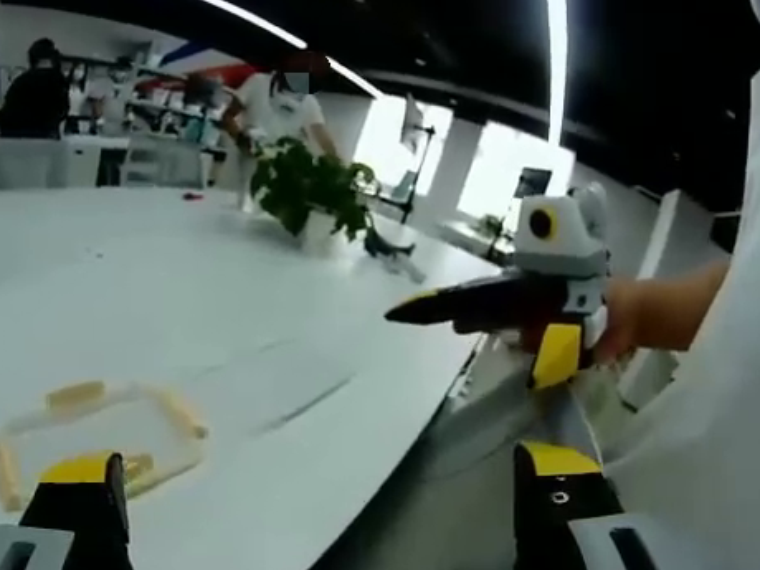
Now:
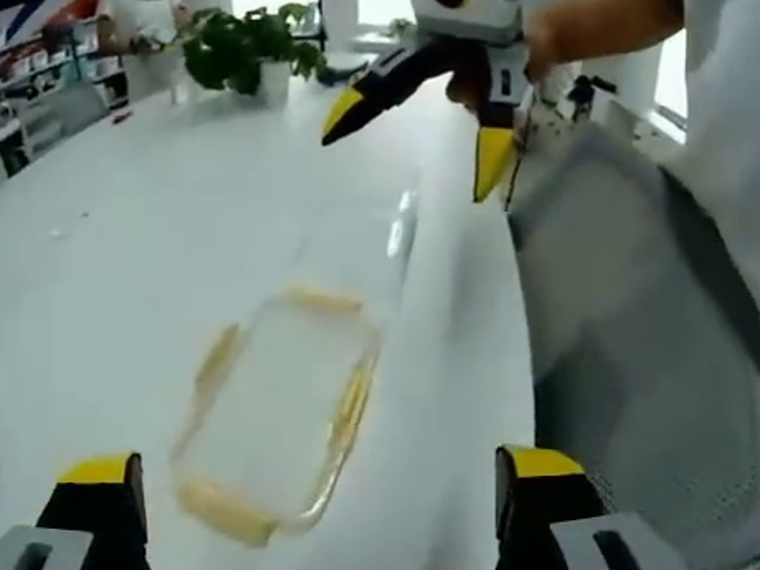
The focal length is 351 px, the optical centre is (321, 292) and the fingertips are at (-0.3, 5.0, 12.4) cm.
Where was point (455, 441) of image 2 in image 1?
out of view
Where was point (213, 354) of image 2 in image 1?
[73, 390]
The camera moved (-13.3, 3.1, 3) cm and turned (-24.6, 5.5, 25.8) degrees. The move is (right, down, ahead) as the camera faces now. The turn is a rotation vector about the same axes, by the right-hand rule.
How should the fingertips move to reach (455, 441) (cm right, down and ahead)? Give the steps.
Same point in image 1: out of view, so can't triangulate
Depth ≈ 21.2 cm
Right of the camera ≈ 9.2 cm
Down from the camera ≈ 10.2 cm
Offset = (right, down, depth) - fingertips = (9.2, 10.2, 21.2) - (-0.3, 5.0, 12.4) = (9.5, 5.2, 8.8) cm
Between the fingers? no
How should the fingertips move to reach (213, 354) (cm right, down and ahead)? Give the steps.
Same point in image 1: (73, 390)
Lens distortion: too large to triangulate
Depth ≈ 23.4 cm
Right of the camera ≈ -7.5 cm
Down from the camera ≈ 4.3 cm
Offset = (right, down, depth) - fingertips = (-7.5, 4.3, 23.4) - (-0.3, 5.0, 12.4) = (-7.2, -0.7, 11.0) cm
Between the fingers? no
